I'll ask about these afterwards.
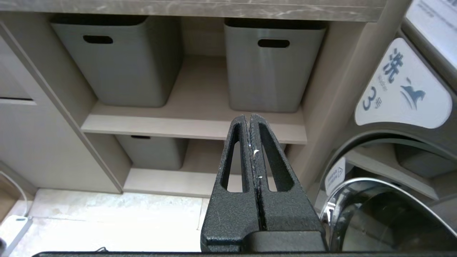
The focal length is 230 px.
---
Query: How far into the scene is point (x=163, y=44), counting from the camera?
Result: 71.4 centimetres
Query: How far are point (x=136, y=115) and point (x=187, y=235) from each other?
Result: 52.3 centimetres
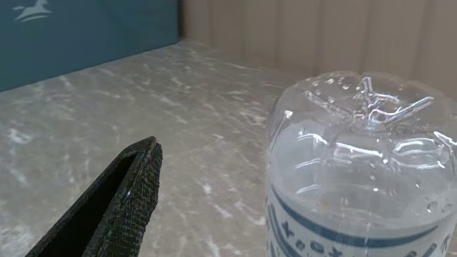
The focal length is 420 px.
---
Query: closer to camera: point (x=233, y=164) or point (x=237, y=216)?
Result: Point (x=237, y=216)
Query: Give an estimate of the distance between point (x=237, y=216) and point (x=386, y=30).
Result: 32.2 centimetres
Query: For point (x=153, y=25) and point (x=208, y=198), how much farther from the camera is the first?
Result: 35.0 centimetres
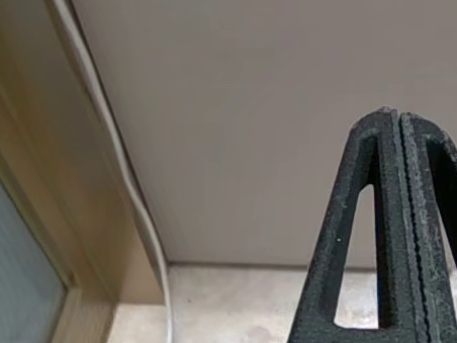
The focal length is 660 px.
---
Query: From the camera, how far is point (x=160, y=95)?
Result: 72.2 centimetres
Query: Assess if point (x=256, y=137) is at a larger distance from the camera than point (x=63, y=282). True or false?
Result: False
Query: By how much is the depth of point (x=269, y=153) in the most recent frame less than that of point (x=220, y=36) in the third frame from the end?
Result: 16.3 centimetres
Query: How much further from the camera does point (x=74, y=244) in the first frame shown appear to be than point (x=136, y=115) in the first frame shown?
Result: 13.5 centimetres
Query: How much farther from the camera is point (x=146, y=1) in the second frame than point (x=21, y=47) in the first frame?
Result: 19.5 centimetres
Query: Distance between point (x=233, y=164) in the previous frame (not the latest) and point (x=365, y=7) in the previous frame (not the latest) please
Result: 27.4 centimetres
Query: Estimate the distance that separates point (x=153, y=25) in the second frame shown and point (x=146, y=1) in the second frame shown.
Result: 4.0 centimetres
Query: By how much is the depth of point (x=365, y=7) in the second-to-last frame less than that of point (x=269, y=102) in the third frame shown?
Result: 15.7 centimetres
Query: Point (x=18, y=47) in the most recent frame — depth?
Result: 63.3 centimetres
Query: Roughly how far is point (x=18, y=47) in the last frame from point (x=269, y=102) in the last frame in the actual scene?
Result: 24.2 centimetres
